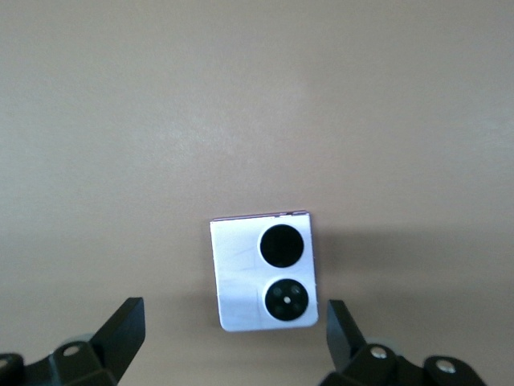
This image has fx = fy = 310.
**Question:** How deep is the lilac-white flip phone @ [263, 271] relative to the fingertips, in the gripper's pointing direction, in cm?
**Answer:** about 5.9 cm

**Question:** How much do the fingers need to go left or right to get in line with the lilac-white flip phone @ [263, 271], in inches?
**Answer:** right 0.6 in

